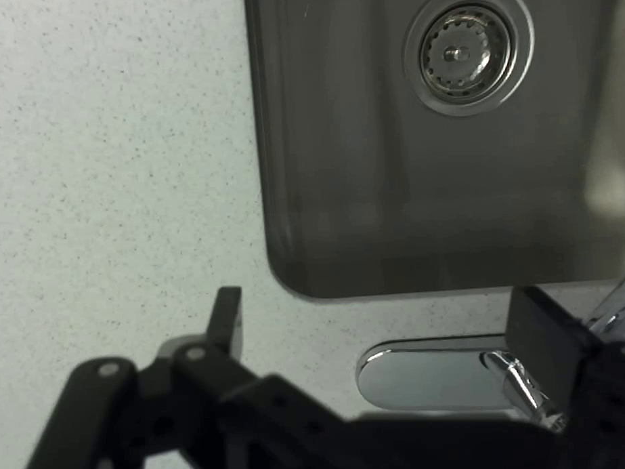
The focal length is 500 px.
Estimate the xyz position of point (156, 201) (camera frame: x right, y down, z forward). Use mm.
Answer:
(-107, -23, 335)

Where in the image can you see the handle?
(526, 390)

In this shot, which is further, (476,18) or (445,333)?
(476,18)

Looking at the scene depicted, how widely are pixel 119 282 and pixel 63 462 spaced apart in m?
0.293

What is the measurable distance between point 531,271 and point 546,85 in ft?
0.577

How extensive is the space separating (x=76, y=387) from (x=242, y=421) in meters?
0.037

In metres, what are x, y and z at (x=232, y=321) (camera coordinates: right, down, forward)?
(-0.021, 0.023, 0.130)

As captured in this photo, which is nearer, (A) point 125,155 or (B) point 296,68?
(A) point 125,155

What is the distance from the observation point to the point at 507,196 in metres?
0.509

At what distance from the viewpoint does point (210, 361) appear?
11.1 centimetres

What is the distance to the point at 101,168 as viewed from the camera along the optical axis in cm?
32.4

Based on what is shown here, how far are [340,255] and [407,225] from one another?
7.5cm

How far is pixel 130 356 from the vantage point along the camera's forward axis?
0.379 meters

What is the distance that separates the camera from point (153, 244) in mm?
346

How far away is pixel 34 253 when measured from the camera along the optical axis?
343mm

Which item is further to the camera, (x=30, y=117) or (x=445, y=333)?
(x=445, y=333)

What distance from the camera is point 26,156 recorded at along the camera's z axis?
31.8 cm

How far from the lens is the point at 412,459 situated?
8.5 centimetres
